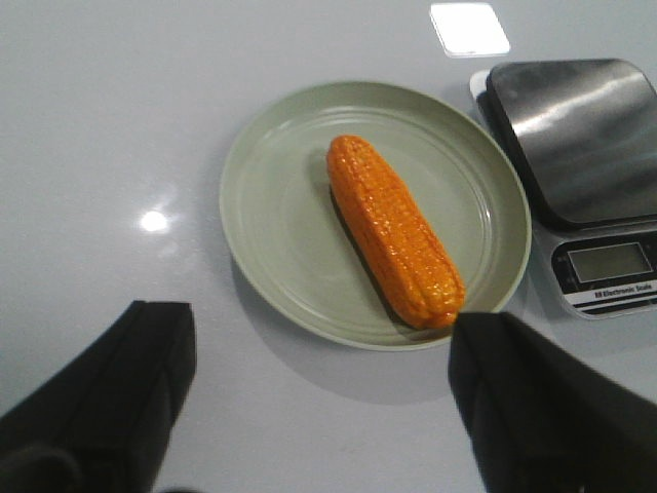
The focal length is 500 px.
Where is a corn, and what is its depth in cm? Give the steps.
Position in the image: (392, 231)
Edge pixels: (341, 135), (442, 329)
Apparent size = √((442 - 341)² + (329 - 135)²) = 219 px
Real size ≈ 13.2 cm
Distance from the camera = focal length × real size / apparent size = 500 × 13.2 / 219 = 30.1 cm
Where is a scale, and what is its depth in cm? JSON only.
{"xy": [585, 144], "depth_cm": 35.1}
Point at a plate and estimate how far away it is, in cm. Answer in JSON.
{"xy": [278, 220], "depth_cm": 32.0}
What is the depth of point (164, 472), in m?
0.250
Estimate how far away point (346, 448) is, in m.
0.268
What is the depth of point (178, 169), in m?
0.337
